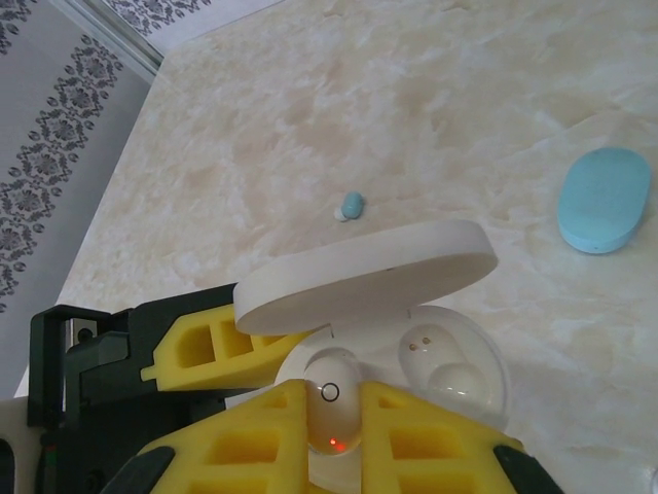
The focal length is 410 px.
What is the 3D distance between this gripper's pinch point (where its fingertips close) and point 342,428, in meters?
0.006

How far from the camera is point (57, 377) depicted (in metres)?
0.122

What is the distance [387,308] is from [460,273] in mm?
22

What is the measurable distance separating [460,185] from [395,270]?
24.2cm

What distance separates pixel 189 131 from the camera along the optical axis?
1.771 ft

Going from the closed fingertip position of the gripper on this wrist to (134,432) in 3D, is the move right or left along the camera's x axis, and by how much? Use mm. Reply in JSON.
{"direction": "left", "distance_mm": 59}

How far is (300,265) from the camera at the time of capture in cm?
7.7

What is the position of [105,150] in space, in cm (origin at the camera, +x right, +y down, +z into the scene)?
(-36.6, -16.4, 65.6)

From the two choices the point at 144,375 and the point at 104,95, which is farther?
the point at 104,95

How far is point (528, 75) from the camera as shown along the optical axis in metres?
0.301

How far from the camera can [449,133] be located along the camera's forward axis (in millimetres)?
319

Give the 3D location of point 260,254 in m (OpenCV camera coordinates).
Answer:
(-0.064, 0.003, 0.378)

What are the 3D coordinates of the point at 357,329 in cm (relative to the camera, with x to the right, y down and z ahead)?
(0.7, 2.0, 10.4)

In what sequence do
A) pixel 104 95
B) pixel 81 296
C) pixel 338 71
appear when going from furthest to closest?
pixel 104 95 > pixel 81 296 > pixel 338 71

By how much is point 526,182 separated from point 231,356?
0.240m

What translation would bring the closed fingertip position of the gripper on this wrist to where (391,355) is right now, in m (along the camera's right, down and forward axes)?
(0.015, -0.009, 0.007)

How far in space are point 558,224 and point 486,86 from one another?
0.144 meters

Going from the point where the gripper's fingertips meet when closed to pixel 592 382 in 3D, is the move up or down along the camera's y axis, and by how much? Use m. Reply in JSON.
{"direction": "down", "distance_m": 0.034}

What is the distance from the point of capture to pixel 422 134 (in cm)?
33.3

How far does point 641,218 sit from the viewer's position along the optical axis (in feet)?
0.698

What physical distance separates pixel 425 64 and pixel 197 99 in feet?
1.113

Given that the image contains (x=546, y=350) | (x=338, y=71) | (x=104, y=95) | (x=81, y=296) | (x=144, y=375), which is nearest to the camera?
(x=144, y=375)

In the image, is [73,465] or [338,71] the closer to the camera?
[73,465]

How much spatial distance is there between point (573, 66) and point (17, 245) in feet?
2.233

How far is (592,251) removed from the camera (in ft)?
0.745

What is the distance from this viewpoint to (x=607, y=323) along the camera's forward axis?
0.218 meters

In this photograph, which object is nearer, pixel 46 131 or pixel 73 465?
pixel 73 465
